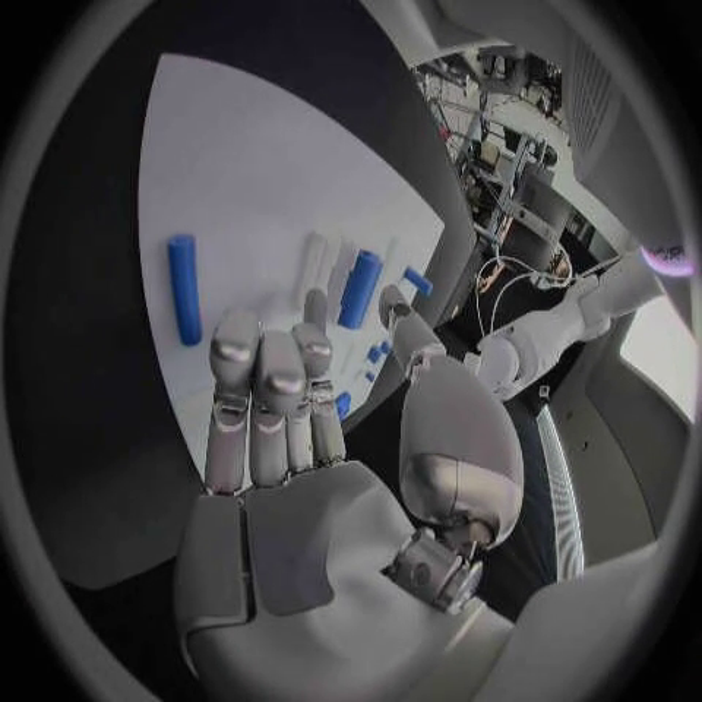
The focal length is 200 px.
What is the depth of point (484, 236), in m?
0.93
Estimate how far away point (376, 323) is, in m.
0.30
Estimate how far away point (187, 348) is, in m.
0.11
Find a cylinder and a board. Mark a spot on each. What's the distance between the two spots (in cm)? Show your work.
Cylinder: at (357, 288), depth: about 17.6 cm
Board: at (249, 163), depth: about 8.2 cm
Gap in the image plane: about 7.5 cm
Depth gap = 17.6 - 8.2 = 9.4 cm
Total distance = sqrt(gap in the image plane^2 + depth gap^2) = sqrt(7.5^2 + 9.4^2) = 12.0 cm
